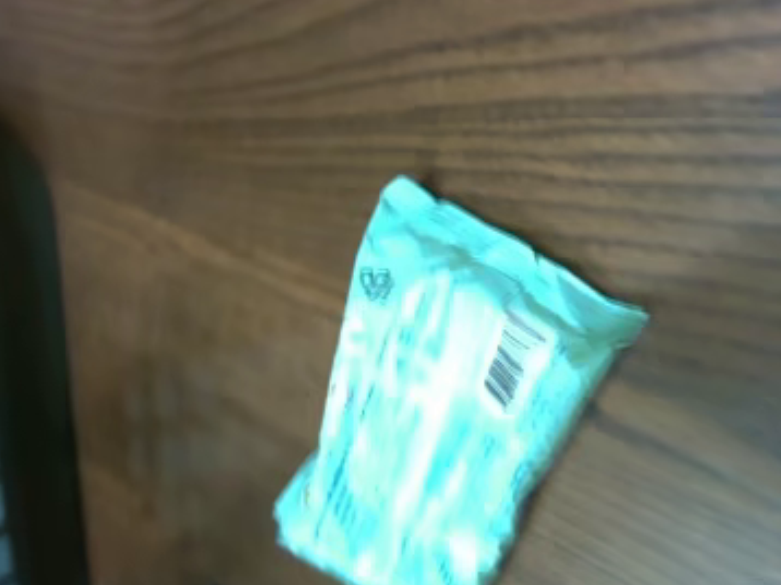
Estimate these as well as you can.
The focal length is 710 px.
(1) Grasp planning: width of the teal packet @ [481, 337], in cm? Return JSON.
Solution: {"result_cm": 7.1}
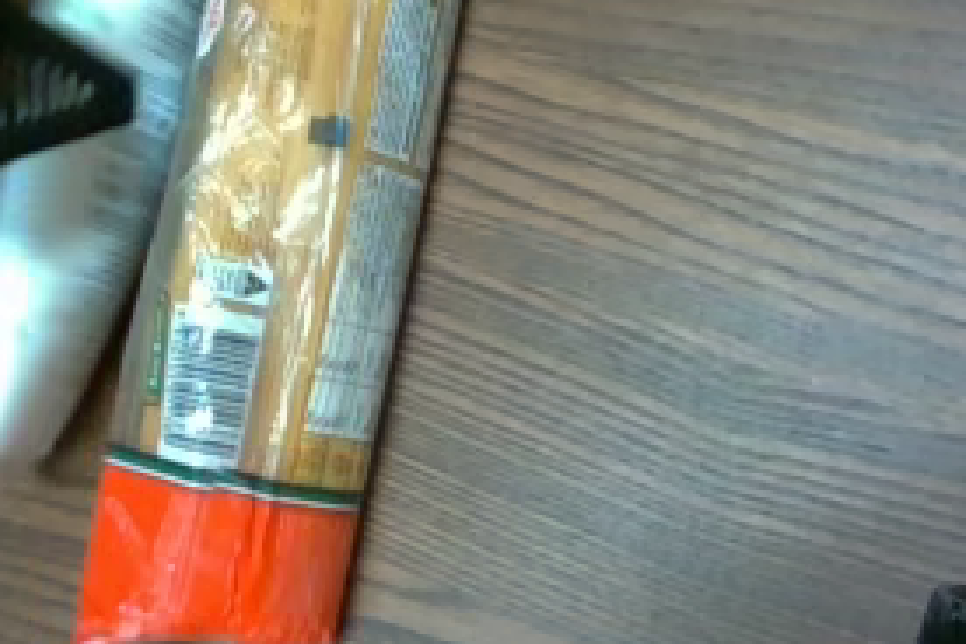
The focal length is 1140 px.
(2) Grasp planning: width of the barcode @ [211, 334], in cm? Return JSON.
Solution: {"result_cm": 2.4}
